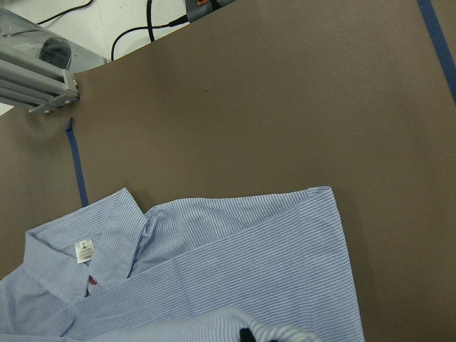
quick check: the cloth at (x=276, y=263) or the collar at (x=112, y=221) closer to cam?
The cloth, I think.
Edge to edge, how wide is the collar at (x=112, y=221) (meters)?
Around 0.098 m, I'd say.
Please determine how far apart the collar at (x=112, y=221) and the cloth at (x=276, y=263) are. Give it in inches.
It comes to 7.3 in.
